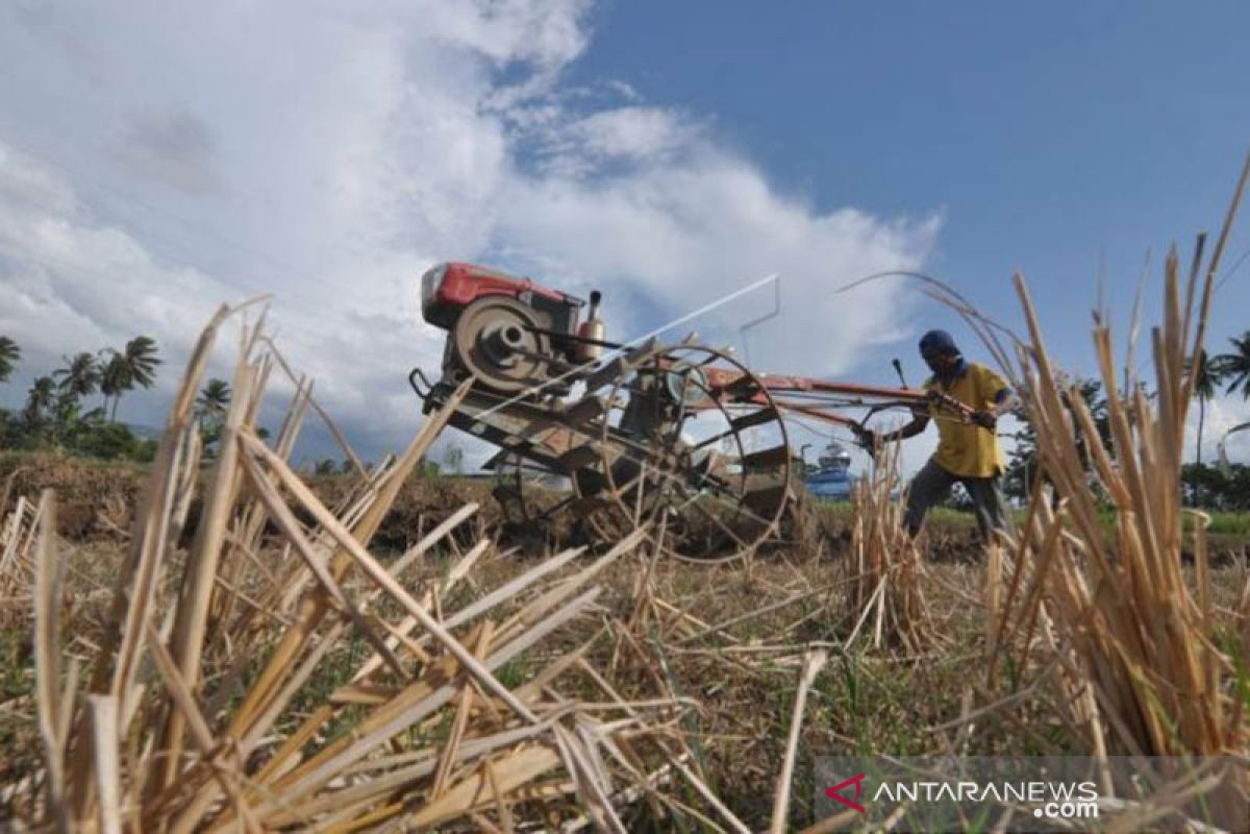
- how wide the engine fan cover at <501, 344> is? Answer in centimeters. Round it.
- 38 cm, roughly.
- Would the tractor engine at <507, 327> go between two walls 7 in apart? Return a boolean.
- false
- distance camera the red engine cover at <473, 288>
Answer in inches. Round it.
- About 151 in from the camera.
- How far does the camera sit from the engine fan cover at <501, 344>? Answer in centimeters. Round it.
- I'd say 358 cm.
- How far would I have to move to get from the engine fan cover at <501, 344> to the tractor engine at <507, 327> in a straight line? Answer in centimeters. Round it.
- About 6 cm apart.
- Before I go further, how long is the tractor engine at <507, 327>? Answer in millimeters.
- It's 678 mm long.
